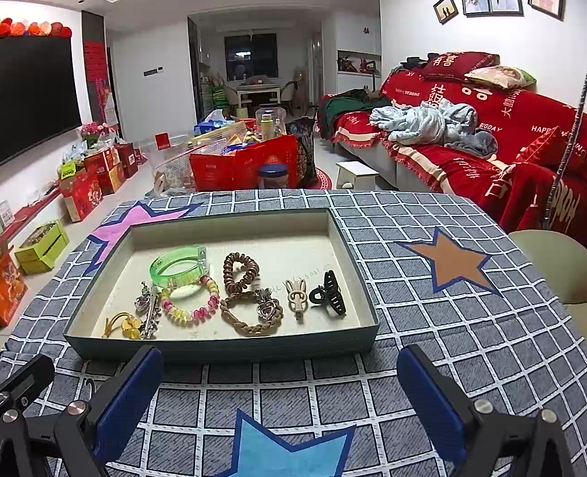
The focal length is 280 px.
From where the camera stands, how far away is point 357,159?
2.560 meters

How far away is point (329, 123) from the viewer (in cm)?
255.6

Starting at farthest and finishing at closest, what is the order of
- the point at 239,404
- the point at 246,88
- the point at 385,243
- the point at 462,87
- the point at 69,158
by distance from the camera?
the point at 246,88
the point at 69,158
the point at 462,87
the point at 385,243
the point at 239,404

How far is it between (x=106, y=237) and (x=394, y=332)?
45.6 cm

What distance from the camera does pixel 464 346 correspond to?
0.713ft

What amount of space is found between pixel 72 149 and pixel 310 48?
490.0cm

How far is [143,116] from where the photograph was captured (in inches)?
156.12

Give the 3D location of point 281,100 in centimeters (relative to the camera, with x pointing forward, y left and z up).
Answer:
(539.0, 21.8, 293.2)

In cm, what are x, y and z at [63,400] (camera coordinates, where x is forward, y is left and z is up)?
(15.5, 21.2, -14.3)

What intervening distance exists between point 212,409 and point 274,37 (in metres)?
6.233

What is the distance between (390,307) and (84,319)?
32.3 cm

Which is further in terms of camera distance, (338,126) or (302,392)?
(338,126)

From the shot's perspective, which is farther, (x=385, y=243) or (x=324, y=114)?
(x=324, y=114)

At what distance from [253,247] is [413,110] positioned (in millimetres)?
1517

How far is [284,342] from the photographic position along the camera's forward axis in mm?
200

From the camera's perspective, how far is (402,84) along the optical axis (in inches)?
91.69

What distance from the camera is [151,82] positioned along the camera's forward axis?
372.5cm

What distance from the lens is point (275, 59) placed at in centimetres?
494.1

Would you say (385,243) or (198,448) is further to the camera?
(385,243)

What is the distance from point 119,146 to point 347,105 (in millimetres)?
2359

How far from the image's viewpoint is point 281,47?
4779 millimetres

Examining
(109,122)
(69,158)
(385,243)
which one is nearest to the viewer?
(385,243)

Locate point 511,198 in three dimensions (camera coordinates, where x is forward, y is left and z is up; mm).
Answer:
(697, -714, 153)
